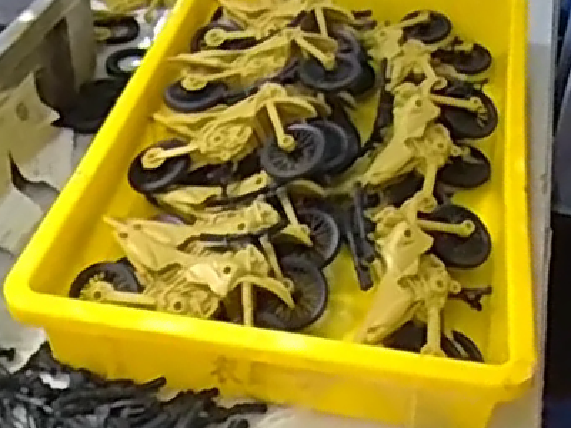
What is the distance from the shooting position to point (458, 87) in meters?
0.559

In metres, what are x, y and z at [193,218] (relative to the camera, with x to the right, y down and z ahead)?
(-0.052, 0.003, 0.494)

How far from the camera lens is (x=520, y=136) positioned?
48.5 cm

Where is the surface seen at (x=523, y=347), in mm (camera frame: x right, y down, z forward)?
(105, 59, 380)

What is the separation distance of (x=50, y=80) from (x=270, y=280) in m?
0.234

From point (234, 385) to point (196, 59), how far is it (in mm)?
217

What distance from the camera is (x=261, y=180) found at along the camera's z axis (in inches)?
19.22

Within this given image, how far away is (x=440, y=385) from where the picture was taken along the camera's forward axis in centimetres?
38.0

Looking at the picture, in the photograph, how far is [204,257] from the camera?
44.5cm

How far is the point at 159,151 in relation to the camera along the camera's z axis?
502 mm

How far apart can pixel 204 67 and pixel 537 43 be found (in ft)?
1.032

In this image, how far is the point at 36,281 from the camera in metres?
0.414

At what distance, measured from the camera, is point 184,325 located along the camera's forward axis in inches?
15.49

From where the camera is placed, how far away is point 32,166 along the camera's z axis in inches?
21.74

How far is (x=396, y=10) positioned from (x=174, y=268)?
0.303m

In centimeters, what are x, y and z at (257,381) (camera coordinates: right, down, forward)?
(-1.3, 8.1, 42.3)
